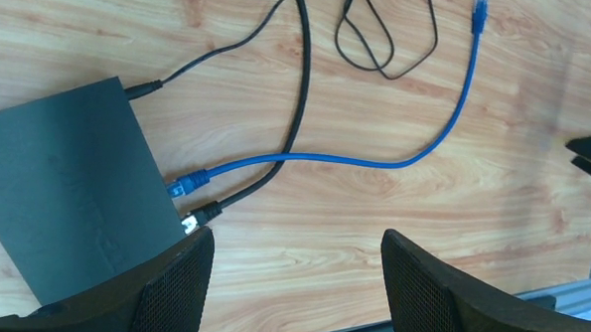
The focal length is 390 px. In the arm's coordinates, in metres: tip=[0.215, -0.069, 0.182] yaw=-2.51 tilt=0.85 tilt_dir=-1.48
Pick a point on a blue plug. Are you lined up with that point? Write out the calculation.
Blue plug: pixel (186, 185)
Where the gripper would land if lowered vertically: (188, 179)
Offset right in the picture ≈ -0.002 m
Offset up in the picture ≈ -0.004 m
Picture right, in the arm's axes = (cos(yaw), sin(yaw)) = (cos(-2.51), sin(-2.51)) = (-0.807, -0.590)
Picture up, in the arm's axes = (-sin(yaw), cos(yaw)) = (0.590, -0.807)
Move = offset right × picture right + offset up × picture up = -0.002 × (-0.807, -0.590) + (-0.004) × (0.590, -0.807) = (-0.001, 0.004) m
Target = tip + move = (0.215, -0.069) + (-0.001, 0.004) = (0.214, -0.065) m
Distance to move = √((-0.001)² + 0.004²) = 0.004 m
Lined up (within 0.02 m)? 0.004 < 0.02, so yes
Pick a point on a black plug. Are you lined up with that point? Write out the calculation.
Black plug: pixel (209, 210)
Where the gripper would land if lowered vertically: (188, 179)
Offset right in the picture ≈ 0.015 m
Offset up in the picture ≈ -0.025 m
Picture right, in the arm's axes = (cos(yaw), sin(yaw)) = (cos(-2.51), sin(-2.51)) = (-0.807, -0.590)
Picture up, in the arm's axes = (-sin(yaw), cos(yaw)) = (0.590, -0.807)
Move = offset right × picture right + offset up × picture up = 0.015 × (-0.807, -0.590) + (-0.025) × (0.590, -0.807) = (-0.027, 0.011) m
Target = tip + move = (0.215, -0.069) + (-0.027, 0.011) = (0.188, -0.058) m
Distance to move = √((-0.027)² + 0.011²) = 0.029 m
Lined up (within 0.02 m)? 0.029 ≥ 0.02, so no
